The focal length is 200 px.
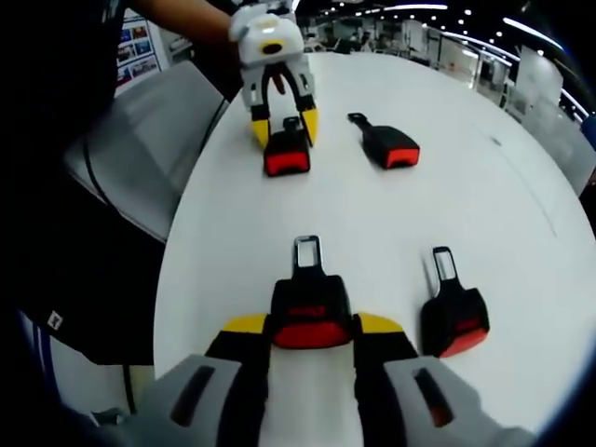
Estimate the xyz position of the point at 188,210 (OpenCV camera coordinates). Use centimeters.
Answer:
(-14.2, -2.1, 20.7)

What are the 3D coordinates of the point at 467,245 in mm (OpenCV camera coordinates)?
(158, 17, 143)

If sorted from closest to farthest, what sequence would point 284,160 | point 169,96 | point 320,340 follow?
point 320,340 < point 284,160 < point 169,96

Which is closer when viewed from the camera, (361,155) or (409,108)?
(361,155)

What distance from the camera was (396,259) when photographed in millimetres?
148

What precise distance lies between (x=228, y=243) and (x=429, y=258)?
182mm

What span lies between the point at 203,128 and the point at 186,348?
1.348 ft

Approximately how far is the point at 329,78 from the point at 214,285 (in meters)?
0.628

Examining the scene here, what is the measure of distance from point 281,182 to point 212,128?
28.6 centimetres

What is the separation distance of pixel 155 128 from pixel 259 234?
28.4 cm

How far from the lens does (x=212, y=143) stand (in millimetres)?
295

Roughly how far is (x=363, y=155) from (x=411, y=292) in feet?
0.555

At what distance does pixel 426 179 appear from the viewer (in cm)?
19.5

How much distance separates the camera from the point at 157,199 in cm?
20.6

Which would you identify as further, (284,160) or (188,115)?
(188,115)

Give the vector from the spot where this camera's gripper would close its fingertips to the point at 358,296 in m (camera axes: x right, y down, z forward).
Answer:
(0.035, -0.011, 0.010)

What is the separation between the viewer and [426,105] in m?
0.335

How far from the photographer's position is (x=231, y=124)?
13.14 inches

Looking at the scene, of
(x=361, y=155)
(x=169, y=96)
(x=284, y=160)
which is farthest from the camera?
(x=169, y=96)

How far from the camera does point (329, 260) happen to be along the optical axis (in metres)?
0.155

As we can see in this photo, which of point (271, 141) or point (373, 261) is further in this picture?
point (271, 141)

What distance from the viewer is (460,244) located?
14.5cm

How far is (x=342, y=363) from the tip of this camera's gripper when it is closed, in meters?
0.041

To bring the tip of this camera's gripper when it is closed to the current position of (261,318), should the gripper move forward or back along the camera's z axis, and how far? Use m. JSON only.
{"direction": "back", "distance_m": 0.027}

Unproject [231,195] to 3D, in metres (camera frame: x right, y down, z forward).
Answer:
(-0.085, -0.038, 0.211)

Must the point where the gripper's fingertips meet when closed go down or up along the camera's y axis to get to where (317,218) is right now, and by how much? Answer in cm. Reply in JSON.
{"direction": "up", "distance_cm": 7.1}

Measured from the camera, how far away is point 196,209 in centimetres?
20.7
